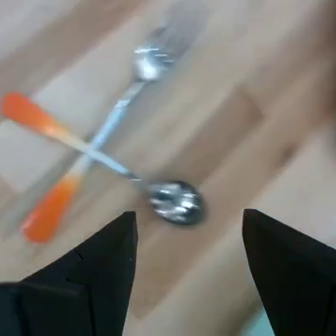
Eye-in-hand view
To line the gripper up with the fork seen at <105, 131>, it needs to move 5 centimetres left.
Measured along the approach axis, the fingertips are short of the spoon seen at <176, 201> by 12 centimetres.
